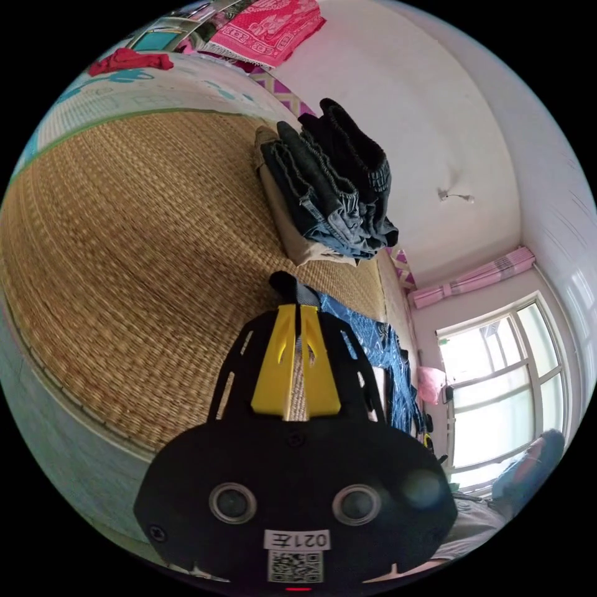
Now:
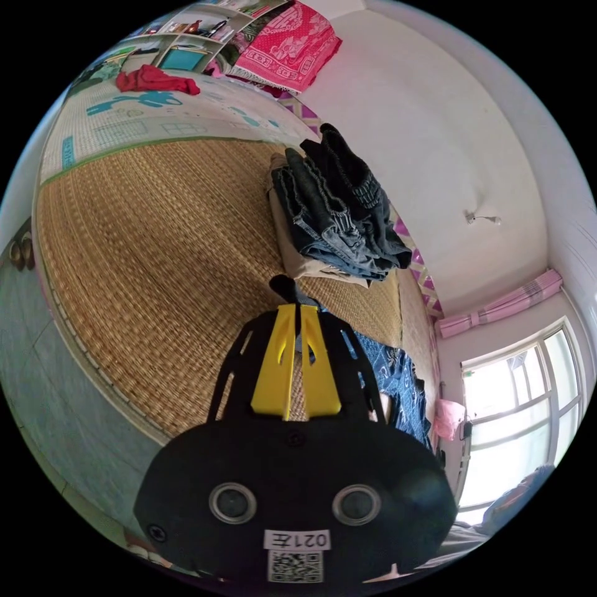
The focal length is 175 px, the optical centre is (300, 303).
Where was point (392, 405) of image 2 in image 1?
[387, 378]
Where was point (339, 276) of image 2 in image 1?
[334, 257]
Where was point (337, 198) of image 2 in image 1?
[345, 179]
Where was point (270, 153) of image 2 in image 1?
[251, 127]
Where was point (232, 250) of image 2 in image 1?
[232, 237]
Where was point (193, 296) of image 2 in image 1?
[198, 298]
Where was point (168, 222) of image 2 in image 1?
[152, 207]
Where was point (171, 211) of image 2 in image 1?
[153, 193]
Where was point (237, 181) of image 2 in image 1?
[223, 156]
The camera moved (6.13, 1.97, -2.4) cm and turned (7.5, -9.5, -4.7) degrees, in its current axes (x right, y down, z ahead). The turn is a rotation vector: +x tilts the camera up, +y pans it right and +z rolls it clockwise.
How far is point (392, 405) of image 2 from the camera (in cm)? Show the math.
Same point in image 1: (387, 378)
Lens distortion: too large to triangulate
Depth by eye ≈ 47.5 cm
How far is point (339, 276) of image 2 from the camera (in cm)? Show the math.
Same point in image 1: (334, 257)
Lens distortion: small
With the camera's turn undone = (334, 257) rotated by (-7.5, 9.5, 4.7) degrees = (367, 283)
Parallax in x = 367 - 339 = 28 px
Pixels from centre = 367 - 300 = 67 px
Depth = (focal length × move right - pixels from centre × move ahead) / parallax = (175 × 6.13 - 67 × (-2.4)) / 28 = (1072.75 - (-160.8)) / 28 = 1233.55 / 28 = 44.1 cm
